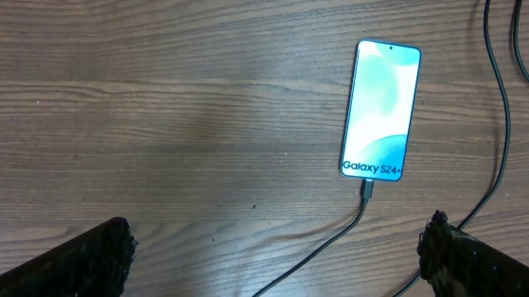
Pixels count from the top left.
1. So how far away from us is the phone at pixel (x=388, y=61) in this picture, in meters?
about 0.351 m
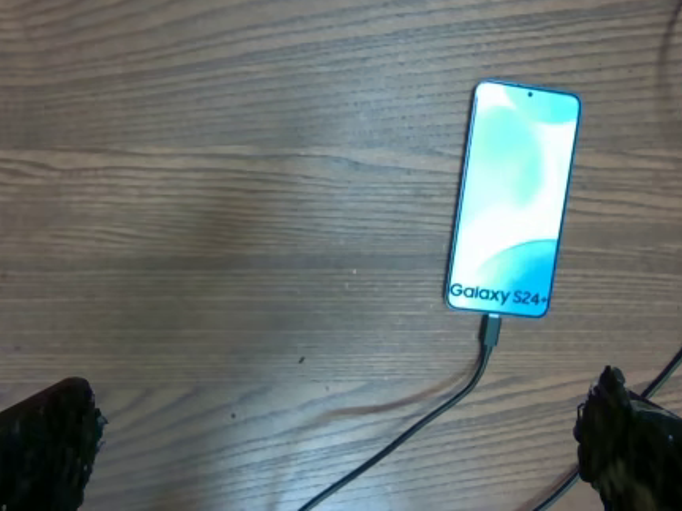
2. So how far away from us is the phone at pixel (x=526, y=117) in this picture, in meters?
about 0.350 m
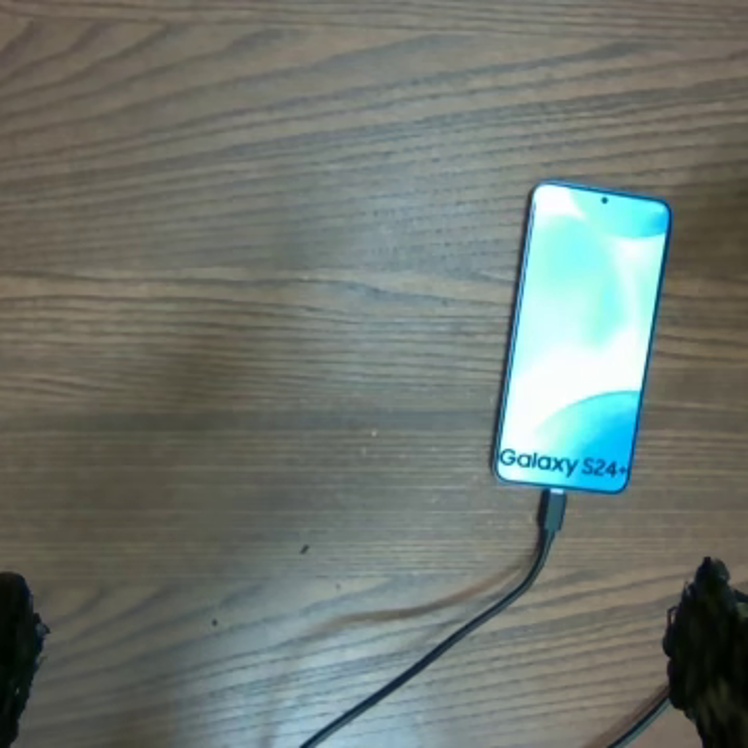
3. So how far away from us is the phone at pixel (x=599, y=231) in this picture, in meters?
about 0.351 m
